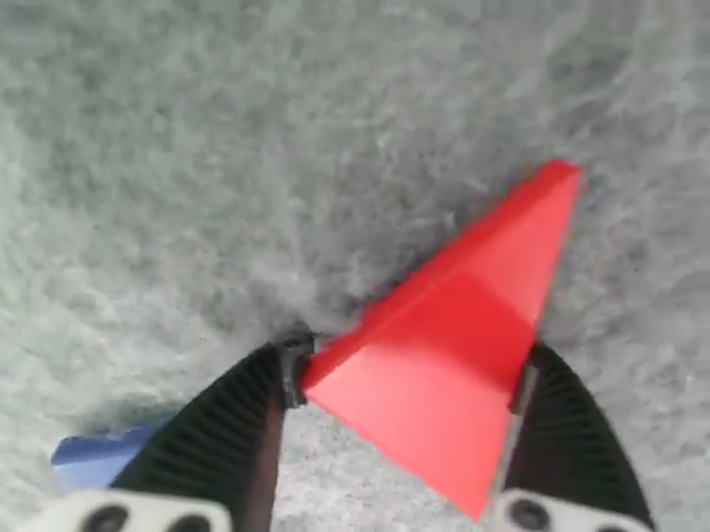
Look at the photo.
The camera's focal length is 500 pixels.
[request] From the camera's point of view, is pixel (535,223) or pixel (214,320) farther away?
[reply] Pixel (214,320).
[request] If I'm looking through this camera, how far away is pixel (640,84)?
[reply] Approximately 9.1 centimetres.
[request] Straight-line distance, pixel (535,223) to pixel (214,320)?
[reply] Approximately 7.2 centimetres.
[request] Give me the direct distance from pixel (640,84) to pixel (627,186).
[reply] Approximately 1.9 centimetres.
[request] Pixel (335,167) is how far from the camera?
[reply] Approximately 9.8 centimetres.
